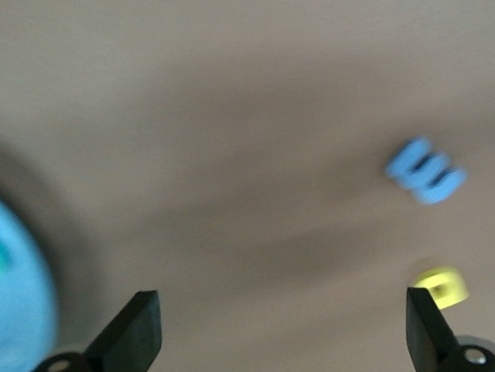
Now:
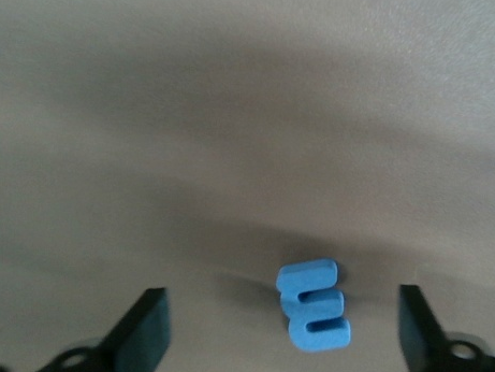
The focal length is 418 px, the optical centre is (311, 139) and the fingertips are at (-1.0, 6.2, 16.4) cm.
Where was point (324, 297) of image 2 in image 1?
[429, 160]
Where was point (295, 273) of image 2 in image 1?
[401, 159]
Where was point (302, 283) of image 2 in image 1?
[408, 161]
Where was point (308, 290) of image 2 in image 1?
[414, 163]
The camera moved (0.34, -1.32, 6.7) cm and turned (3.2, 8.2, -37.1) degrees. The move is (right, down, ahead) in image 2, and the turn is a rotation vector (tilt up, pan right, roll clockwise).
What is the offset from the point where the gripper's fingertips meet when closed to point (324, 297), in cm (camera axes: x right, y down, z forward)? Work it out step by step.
In image 1: (429, 160)
Lens distortion: small
With the camera's turn undone = (429, 160) rotated by (-3.2, -8.2, 37.1) degrees = (328, 229)
Disparity in y = 229 - 297 = -68 px
Pixels from centre = 229 - 139 = 90 px
Depth = (focal length × move down - pixels from centre × move ahead) / disparity = (418 × (-1.32) - 90 × 6.7) / (-68) = (-551.76 - 603) / (-68) = -1154.76 / (-68) = 17.0 cm
Right of the camera = (x - centre x) × depth / focal length = (324 - 311) × 17.0 / 418 = 0.5 cm
Down from the camera = (y - centre y) × depth / focal length = (297 - 139) × 17.0 / 418 = 6.4 cm
From the fingertips = (right, down, depth) - fingertips = (0.5, 6.4, 17.0) - (-1.0, 6.2, 16.4) = (1.5, 0.2, 0.6) cm
Would the fingertips close on that exact spot? maybe
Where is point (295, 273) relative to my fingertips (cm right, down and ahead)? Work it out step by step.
In image 1: (401, 159)
Lens distortion: small
With the camera's turn undone = (401, 159) rotated by (-3.2, -8.2, 37.1) degrees = (307, 212)
Disparity in y = 212 - 273 = -61 px
Pixels from centre = 212 - 139 = 73 px
Depth = (focal length × move down - pixels from centre × move ahead) / disparity = (418 × (-1.32) - 73 × 6.7) / (-61) = (-551.76 - 489.1) / (-61) = -1040.86 / (-61) = 17.1 cm
Right of the camera = (x - centre x) × depth / focal length = (295 - 311) × 17.1 / 418 = -0.7 cm
Down from the camera = (y - centre y) × depth / focal length = (273 - 139) × 17.1 / 418 = 5.5 cm
From the fingertips = (right, down, depth) - fingertips = (-0.7, 5.5, 17.1) - (-1.0, 6.2, 16.4) = (0.3, -0.7, 0.7) cm
Would the fingertips close on that exact spot? maybe
